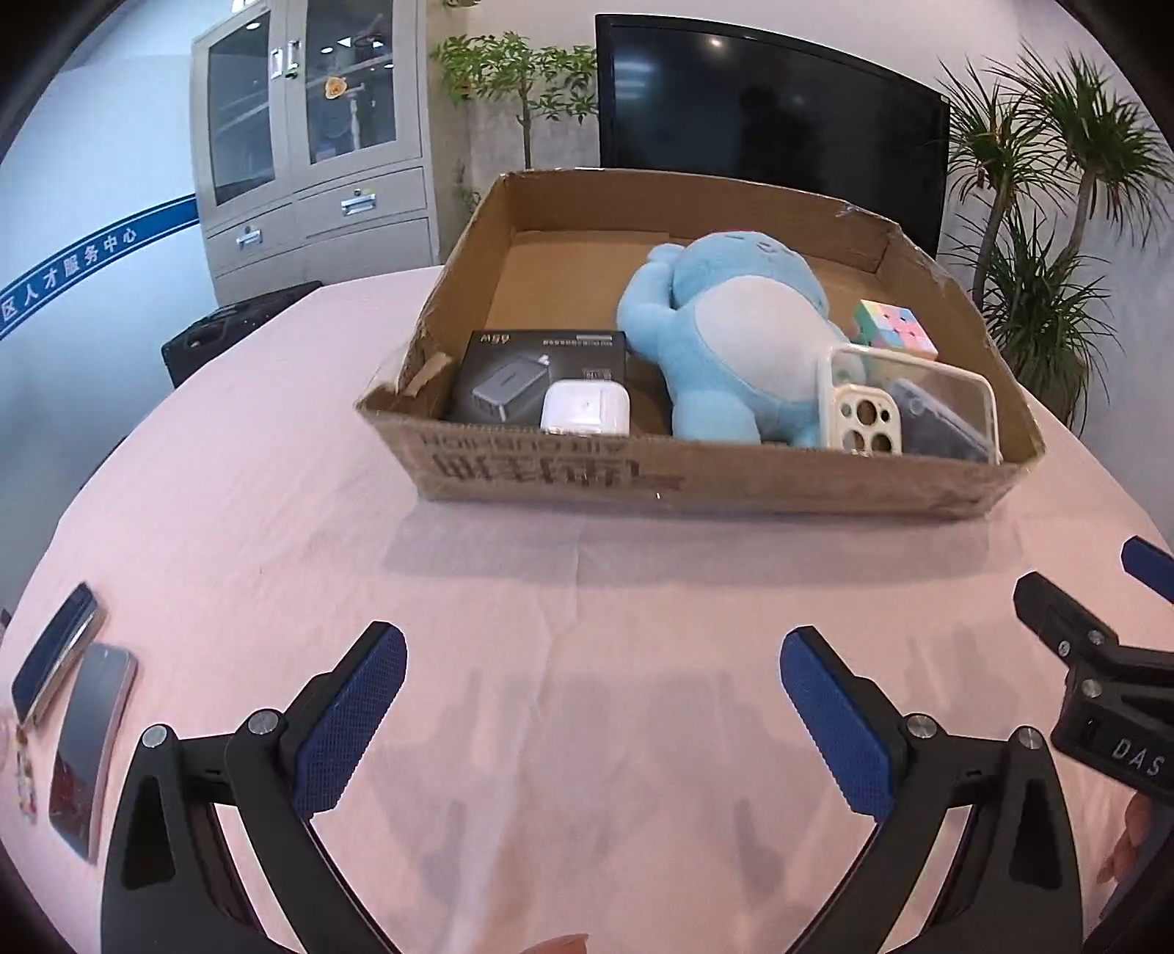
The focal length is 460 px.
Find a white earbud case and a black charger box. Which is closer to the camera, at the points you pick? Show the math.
White earbud case: pixel (585, 408), depth ≈ 20.5 cm
Black charger box: pixel (544, 368), depth ≈ 22.9 cm
Compare the depths: 20.5 < 22.9
Closer to the camera: white earbud case
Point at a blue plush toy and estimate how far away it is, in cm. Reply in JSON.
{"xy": [727, 331], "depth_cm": 21.3}
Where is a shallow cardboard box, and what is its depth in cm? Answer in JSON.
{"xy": [558, 478], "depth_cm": 21.6}
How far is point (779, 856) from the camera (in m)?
0.106
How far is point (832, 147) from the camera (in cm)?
82.2
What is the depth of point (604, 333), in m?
0.245
